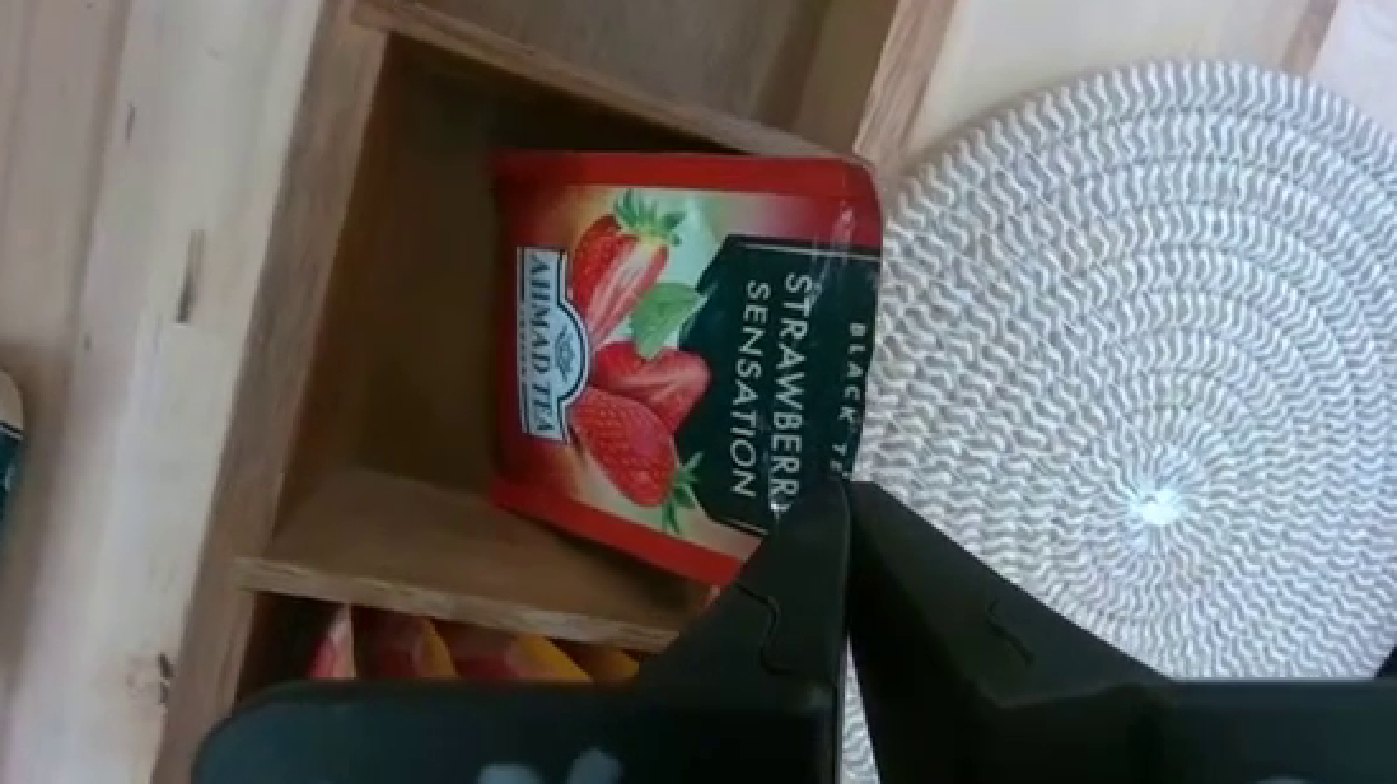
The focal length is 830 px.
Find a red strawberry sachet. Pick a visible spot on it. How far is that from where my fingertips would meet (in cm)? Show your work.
Where the fingertips would meet: at (844, 509), depth: about 10.9 cm
Red strawberry sachet: at (690, 260), depth: about 11.6 cm
Forward = object depth - fingertip depth = 11.6 - 10.9 = 0.7 cm
Right of the fingertips: about -2.1 cm
Down from the fingertips: about -3.4 cm
Straight-line distance = sqrt(forward^2 + right^2 + down^2) = sqrt(0.7^2 + (-2.1)^2 + (-3.4)^2) = 4.1 cm
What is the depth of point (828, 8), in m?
0.152
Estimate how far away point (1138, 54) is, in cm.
18.0
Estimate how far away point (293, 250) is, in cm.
10.6
